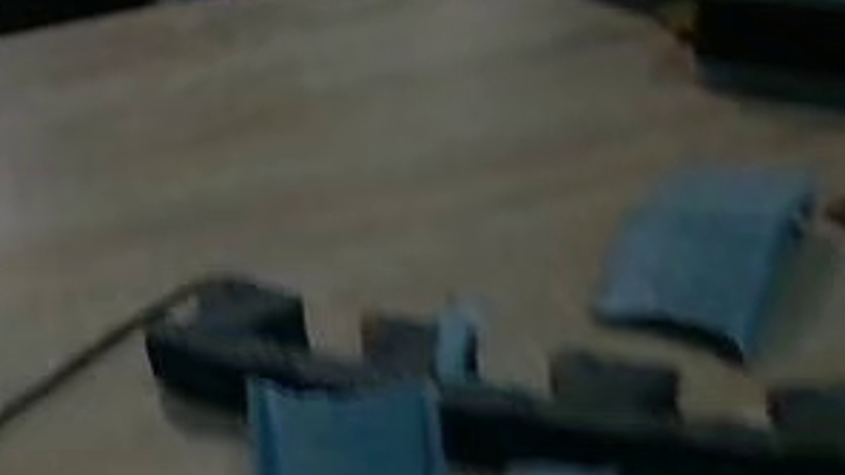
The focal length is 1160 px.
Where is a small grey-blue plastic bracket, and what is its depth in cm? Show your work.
Pixel: (698, 260)
Opposite edges: (625, 223), (780, 270)
Apparent span = √((780 − 625)² + (270 − 223)²) = 162 px
True span ≈ 4.8 cm
Distance = focal length × true span / apparent span = 1160 × 4.8 / 162 = 34.4 cm
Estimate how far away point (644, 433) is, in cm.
27.1
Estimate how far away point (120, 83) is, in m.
0.528
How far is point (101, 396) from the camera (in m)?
0.339
